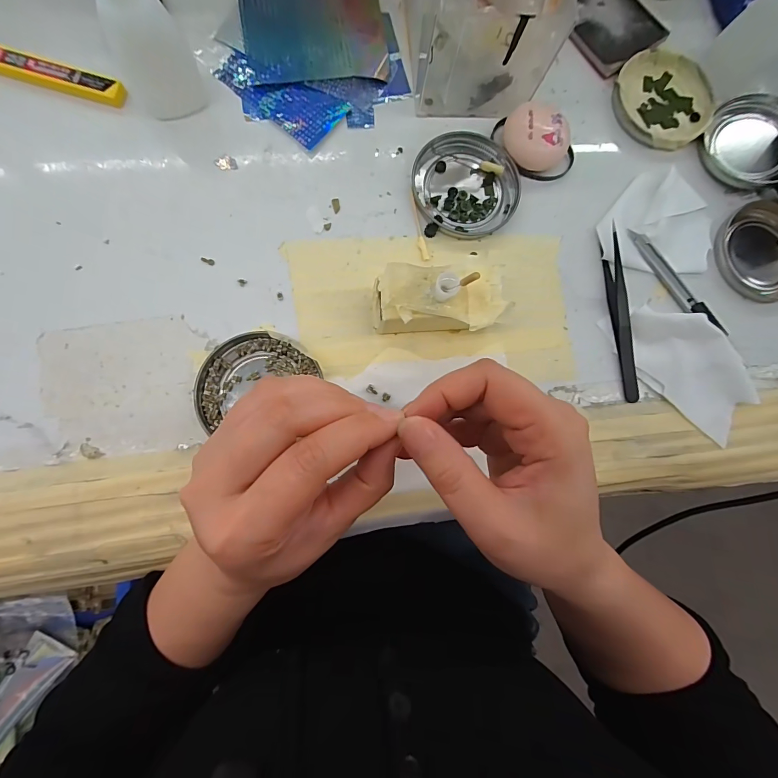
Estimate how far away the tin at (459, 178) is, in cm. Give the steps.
Edges: (410, 182), (520, 182)
Actual size across the line of sight ≈ 8.1 cm
Size in pixels = 520 - 410 = 110 px
Focal length ≈ 370 px
Distance = focal length × actual size / size in pixels = 370 × 8.1 / 110 = 27.2 cm
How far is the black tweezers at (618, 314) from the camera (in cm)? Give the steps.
Edges: (612, 242), (639, 399)
Actual size across the line of sight ≈ 11.5 cm
Size in pixels = √((639 - 612)² + (399 - 242)²) = 159 px
Distance = focal length × actual size / size in pixels = 370 × 11.5 / 159 = 26.8 cm
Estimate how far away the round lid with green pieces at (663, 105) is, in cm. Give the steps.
Edges: (661, 49), (661, 150)
Actual size across the line of sight ≈ 8.1 cm
Size in pixels = 150 - 49 = 101 px
Distance = focal length × actual size / size in pixels = 370 × 8.1 / 101 = 29.7 cm
